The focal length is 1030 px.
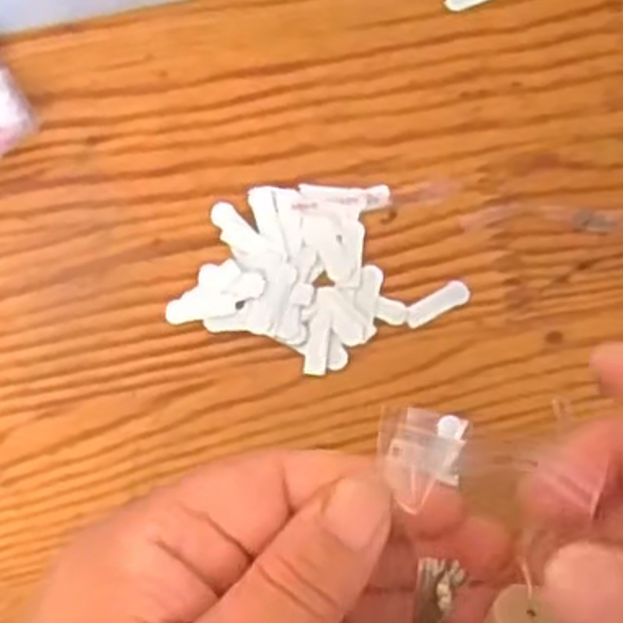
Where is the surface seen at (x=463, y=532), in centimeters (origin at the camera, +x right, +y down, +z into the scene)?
(3.5, 5.0, 23.2)

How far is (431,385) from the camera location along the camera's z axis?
12.88 inches

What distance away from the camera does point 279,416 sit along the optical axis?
12.87 inches

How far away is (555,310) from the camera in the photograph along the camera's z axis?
33.2 cm

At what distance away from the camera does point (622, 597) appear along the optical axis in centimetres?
18.2

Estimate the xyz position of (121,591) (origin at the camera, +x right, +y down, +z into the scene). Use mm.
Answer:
(-38, 56, 207)

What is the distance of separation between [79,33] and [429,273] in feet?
0.476

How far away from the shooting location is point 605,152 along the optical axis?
0.341 metres

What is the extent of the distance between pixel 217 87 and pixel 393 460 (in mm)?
173

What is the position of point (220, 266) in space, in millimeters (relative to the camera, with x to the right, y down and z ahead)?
(-29, -14, 338)

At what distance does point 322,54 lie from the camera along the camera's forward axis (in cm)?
35.2

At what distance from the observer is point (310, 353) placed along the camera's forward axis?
33.1 cm

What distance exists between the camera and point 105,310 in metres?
0.341

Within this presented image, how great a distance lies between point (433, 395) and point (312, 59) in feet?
0.396

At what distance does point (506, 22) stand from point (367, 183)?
75mm

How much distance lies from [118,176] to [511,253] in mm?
133

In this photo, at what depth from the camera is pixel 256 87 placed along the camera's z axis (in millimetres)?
351
